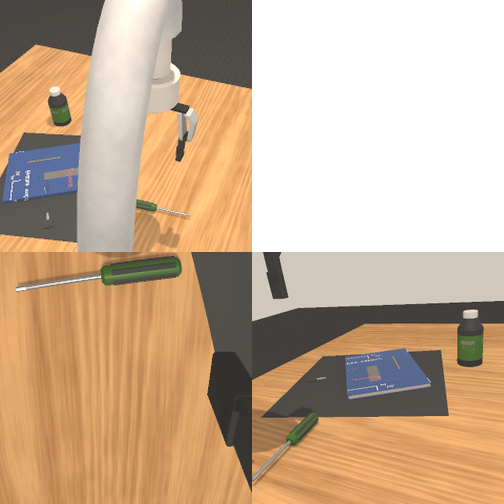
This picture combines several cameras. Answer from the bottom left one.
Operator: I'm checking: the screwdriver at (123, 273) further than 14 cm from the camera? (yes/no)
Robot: yes
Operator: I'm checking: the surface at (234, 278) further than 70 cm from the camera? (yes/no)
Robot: no
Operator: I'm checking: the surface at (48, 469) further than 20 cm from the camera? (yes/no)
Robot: yes
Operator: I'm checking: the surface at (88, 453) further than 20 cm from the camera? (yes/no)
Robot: yes
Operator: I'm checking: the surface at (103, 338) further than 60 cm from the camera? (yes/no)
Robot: no
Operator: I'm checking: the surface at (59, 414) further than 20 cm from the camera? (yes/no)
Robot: yes
